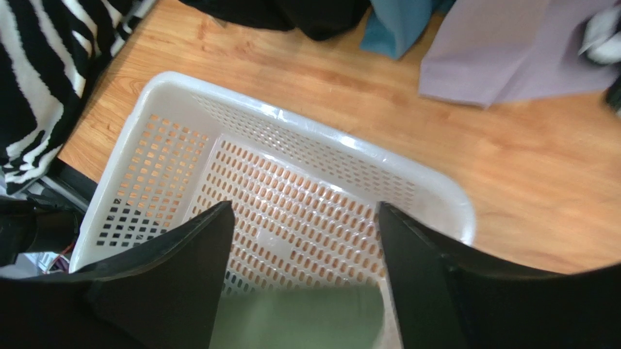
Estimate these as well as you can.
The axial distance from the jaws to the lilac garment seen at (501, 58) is 17.8 cm.
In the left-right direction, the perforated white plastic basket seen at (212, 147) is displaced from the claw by 12.2 cm to the left.
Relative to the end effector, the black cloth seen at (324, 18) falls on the right.
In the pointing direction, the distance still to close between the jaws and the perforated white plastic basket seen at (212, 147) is 20.2 cm.
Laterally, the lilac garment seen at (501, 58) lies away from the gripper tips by 17.7 cm to the right.
